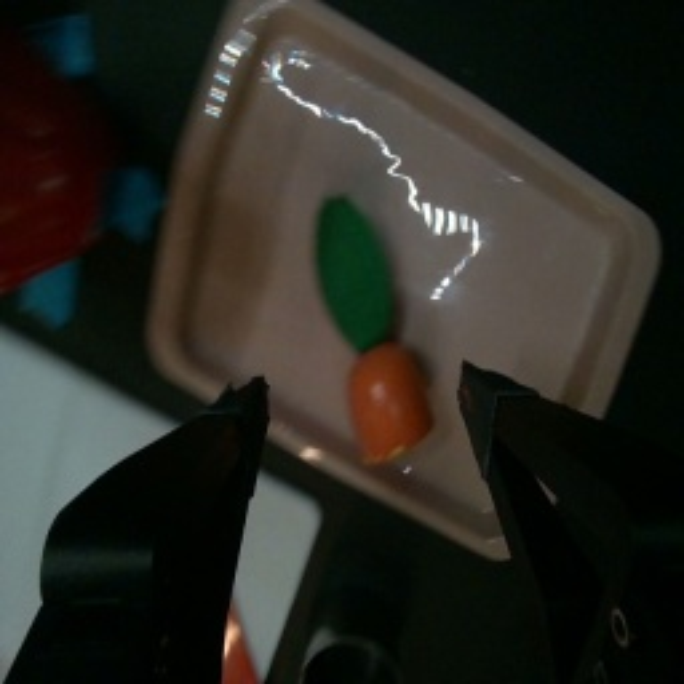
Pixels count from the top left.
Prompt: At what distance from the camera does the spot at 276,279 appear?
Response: 20.7 cm.

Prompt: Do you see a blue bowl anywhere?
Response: No.

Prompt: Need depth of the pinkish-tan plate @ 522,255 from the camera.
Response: 19.8 cm.

